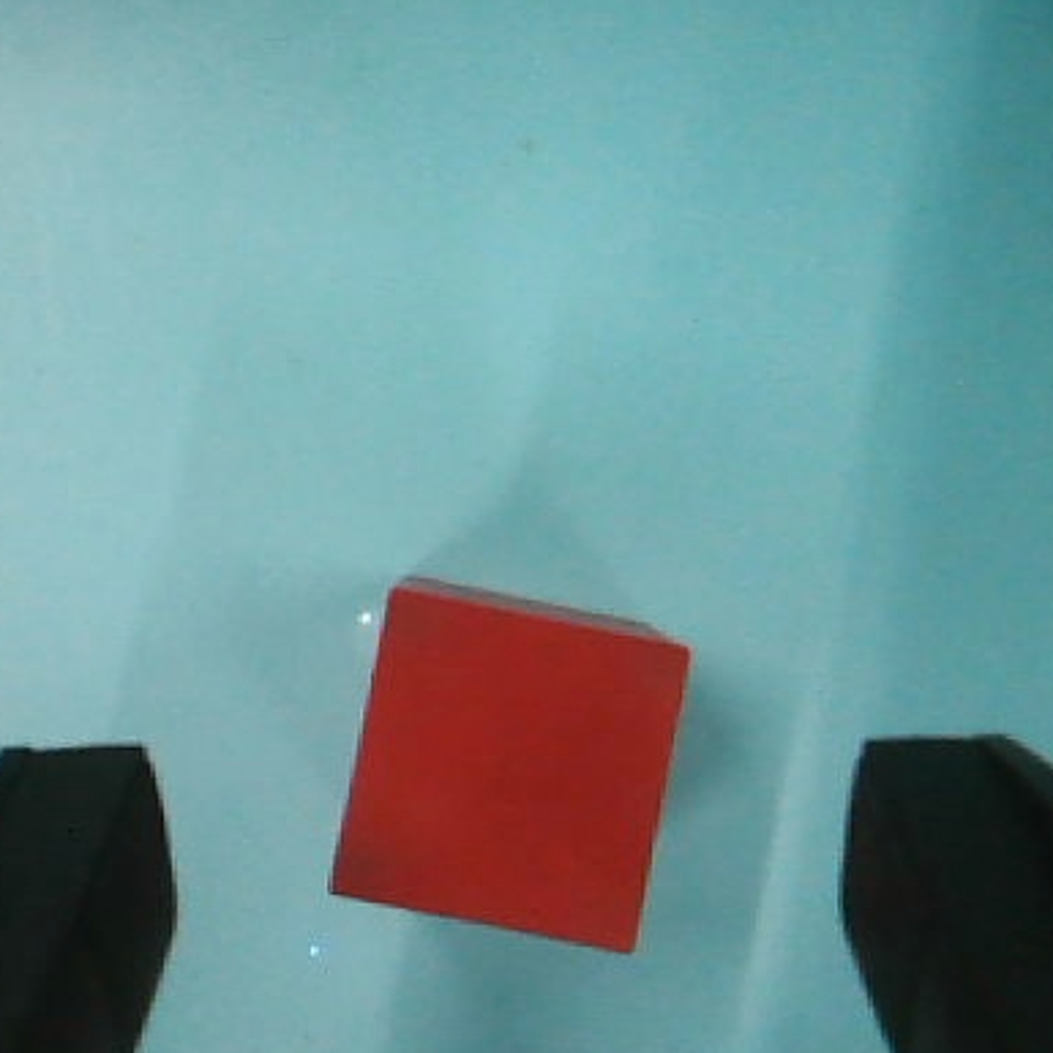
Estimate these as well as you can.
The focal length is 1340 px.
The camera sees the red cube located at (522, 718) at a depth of 154 mm.
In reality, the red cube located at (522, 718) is 35 mm wide.
